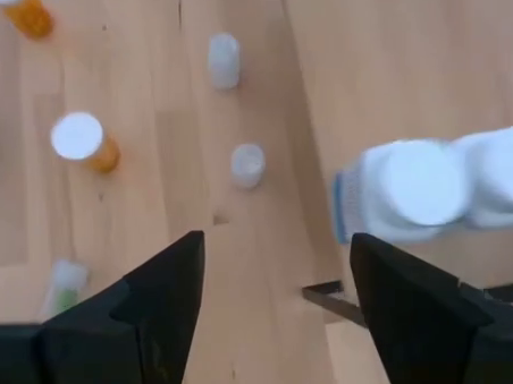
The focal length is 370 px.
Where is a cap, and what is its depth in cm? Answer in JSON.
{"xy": [77, 133], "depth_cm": 32.6}
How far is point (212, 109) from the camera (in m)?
0.41
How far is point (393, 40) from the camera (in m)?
0.27
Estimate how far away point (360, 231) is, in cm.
19.7
